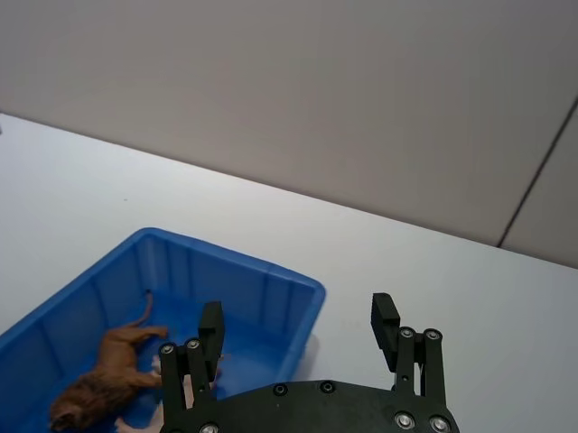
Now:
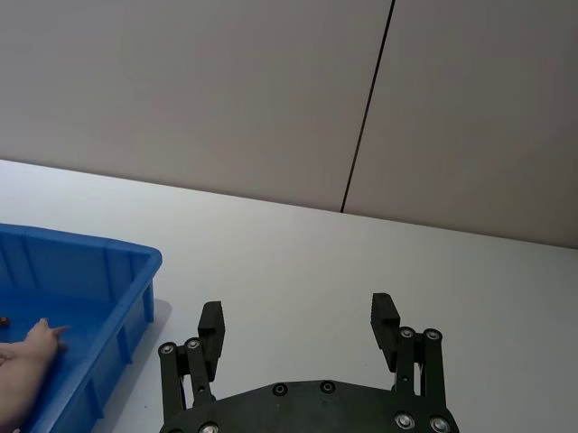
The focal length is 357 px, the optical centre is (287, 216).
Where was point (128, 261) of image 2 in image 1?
[288, 289]
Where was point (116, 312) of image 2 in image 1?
[287, 359]
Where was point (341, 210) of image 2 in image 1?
[498, 245]
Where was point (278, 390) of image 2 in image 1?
on the gripper
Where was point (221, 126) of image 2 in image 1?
[374, 139]
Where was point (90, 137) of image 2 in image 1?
[237, 140]
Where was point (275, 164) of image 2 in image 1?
[428, 186]
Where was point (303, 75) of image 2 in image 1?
[485, 88]
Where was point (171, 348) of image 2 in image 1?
on the gripper
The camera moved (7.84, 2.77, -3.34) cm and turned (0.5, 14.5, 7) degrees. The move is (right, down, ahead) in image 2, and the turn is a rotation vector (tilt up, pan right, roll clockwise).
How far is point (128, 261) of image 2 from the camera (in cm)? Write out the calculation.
Match in image 1: (288, 289)
Lens distortion: small
With the camera's turn undone = (288, 289) rotated by (-0.5, -14.5, -7) degrees = (205, 299)
Shift in x = 205 − 128 = 77 px
Pixels from centre = 205 − 287 = -82 px
Depth = (focal length × move right − pixels from centre × move ahead) / shift = (357 × 7.84 − (-82) × (-3.34)) / 77 = (2798.88 − 273.88) / 77 = 2525 / 77 = 32.8 cm
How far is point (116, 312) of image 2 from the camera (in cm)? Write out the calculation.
Match in image 1: (287, 359)
Lens distortion: small
With the camera's turn undone = (287, 359) rotated by (-0.5, -14.5, -7) degrees = (213, 371)
Shift in x = 213 − 116 = 97 px
Pixels from centre = 213 − 287 = -74 px
Depth = (focal length × move right − pixels from centre × move ahead) / shift = (357 × 7.84 − (-74) × (-3.34)) / 97 = (2798.88 − 247.16) / 97 = 2551.72 / 97 = 26.3 cm
